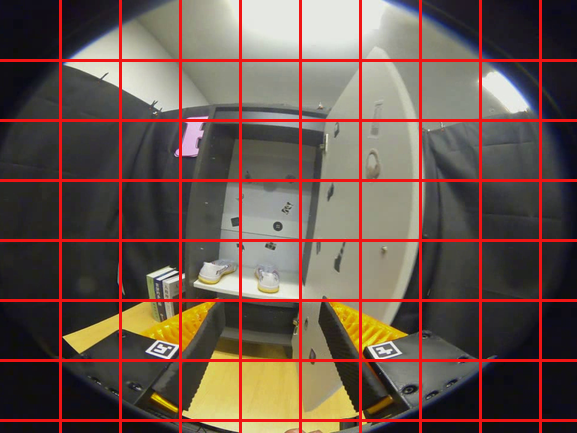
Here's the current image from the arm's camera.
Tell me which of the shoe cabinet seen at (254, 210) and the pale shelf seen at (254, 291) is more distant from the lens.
The shoe cabinet is deeper.
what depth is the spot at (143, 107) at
It's 0.848m away.
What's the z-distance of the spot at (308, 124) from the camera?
It's roughly 0.485m from the lens.
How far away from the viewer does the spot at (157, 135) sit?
0.930m or so.
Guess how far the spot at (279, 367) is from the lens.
0.454m, roughly.
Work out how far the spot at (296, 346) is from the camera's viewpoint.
0.458m or so.
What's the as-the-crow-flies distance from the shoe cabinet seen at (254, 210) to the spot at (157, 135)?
roughly 0.885m
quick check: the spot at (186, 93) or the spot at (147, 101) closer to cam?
That's the spot at (147, 101).
